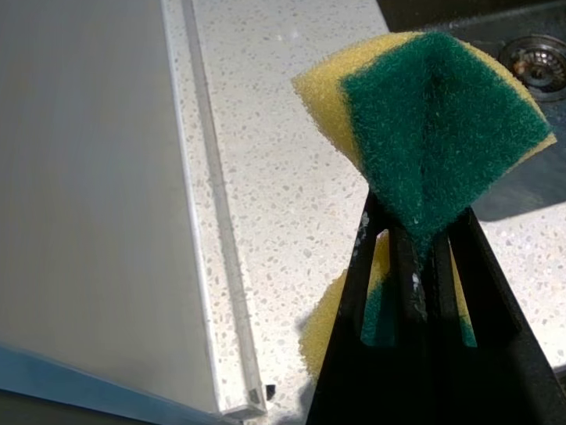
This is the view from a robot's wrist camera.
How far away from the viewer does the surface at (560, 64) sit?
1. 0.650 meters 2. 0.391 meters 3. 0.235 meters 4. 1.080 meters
1
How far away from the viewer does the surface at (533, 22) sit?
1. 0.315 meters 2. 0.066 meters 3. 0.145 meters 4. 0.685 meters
4
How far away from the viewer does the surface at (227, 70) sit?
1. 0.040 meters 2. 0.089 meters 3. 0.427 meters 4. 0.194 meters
3
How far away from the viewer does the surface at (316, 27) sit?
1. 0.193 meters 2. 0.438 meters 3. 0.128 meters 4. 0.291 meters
2
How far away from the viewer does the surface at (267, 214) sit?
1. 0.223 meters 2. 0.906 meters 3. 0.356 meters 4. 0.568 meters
3
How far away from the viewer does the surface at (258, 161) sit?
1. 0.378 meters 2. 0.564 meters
1
